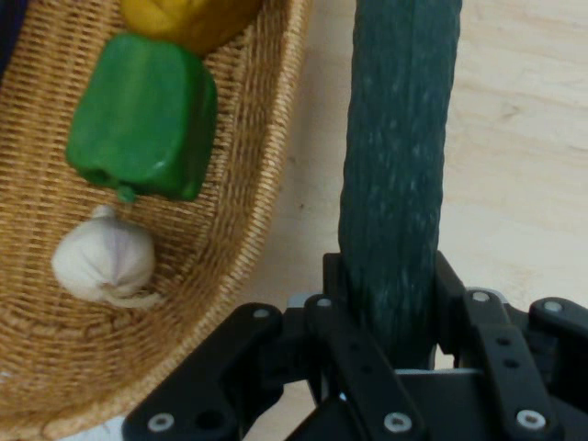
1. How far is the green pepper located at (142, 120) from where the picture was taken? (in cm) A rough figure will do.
27 cm
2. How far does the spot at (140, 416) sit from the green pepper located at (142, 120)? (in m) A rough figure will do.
0.19 m
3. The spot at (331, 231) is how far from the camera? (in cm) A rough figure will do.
31 cm
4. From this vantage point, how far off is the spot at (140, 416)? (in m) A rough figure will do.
0.10 m
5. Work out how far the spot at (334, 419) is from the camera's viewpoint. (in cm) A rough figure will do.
10 cm
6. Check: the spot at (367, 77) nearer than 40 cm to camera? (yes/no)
yes
